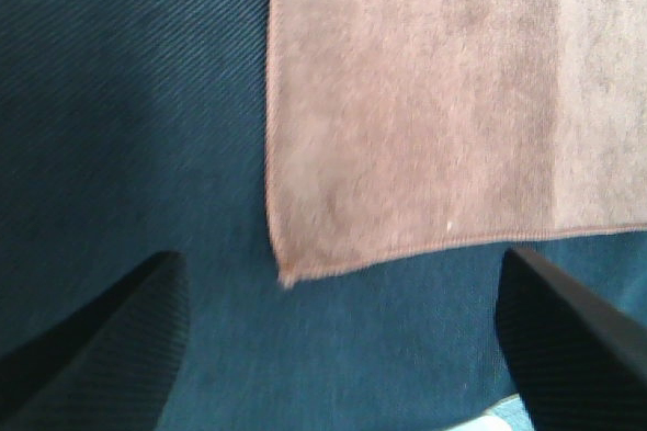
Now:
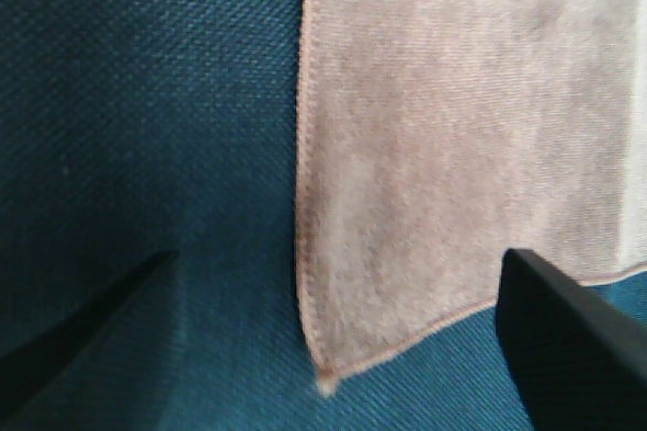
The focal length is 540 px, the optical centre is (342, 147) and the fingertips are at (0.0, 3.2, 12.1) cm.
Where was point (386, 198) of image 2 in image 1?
[339, 151]
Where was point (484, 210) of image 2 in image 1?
[426, 167]
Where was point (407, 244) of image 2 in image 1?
[358, 187]
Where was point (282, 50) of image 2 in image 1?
[254, 37]
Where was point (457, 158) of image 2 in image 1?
[400, 124]
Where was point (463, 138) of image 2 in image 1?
[404, 108]
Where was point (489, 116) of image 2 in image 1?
[427, 93]
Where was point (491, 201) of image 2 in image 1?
[433, 161]
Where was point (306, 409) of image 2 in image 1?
[276, 306]
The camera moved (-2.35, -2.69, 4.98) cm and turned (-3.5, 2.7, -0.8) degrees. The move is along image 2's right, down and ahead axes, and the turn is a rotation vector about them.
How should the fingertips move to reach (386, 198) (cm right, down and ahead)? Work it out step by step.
In image 1: (339, 151)
Lens distortion: small
Without the rotation = (339, 151) rotated by (3.5, -2.7, 0.8) degrees = (314, 118)
Disparity in y = 118 - 198 = -80 px
Pixels from centre = 118 - 147 = -29 px
Depth = (focal length · move down - pixels from centre · move ahead) / disparity = (540 · (-2.69) - (-29) · 4.98) / (-80) = (-1452.6 - (-144.42)) / (-80) = -1308.18 / (-80) = 16.4 cm
Right of the camera = (x - centre x) · depth / focal length = (386 - 342) · 16.4 / 540 = 1.3 cm
Down from the camera = (y - centre y) · depth / focal length = (198 - 147) · 16.4 / 540 = 1.5 cm
From the fingertips = (right, down, depth) - fingertips = (1.3, 1.5, 16.4) - (0.0, 3.2, 12.1) = (1.3, -1.7, 4.3) cm
Between the fingers? no
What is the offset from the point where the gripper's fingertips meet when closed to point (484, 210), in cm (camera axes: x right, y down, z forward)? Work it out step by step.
In image 1: (426, 167)
Lens distortion: small
Without the rotation = (426, 167) rotated by (3.5, -2.7, 0.8) degrees = (400, 135)
Disparity in x = 400 - 484 = -84 px
Pixels from centre = 400 - 342 = 58 px
Depth = (focal length · move right - pixels from centre · move ahead) / disparity = (540 · (-2.35) - 58 · 4.98) / (-84) = (-1269 - 288.84) / (-84) = -1557.84 / (-84) = 18.5 cm
Right of the camera = (x - centre x) · depth / focal length = (484 - 342) · 18.5 / 540 = 4.9 cm
Down from the camera = (y - centre y) · depth / focal length = (210 - 147) · 18.5 / 540 = 2.2 cm
From the fingertips = (right, down, depth) - fingertips = (4.9, 2.2, 18.5) - (0.0, 3.2, 12.1) = (4.9, -1.0, 6.4) cm
Between the fingers? no
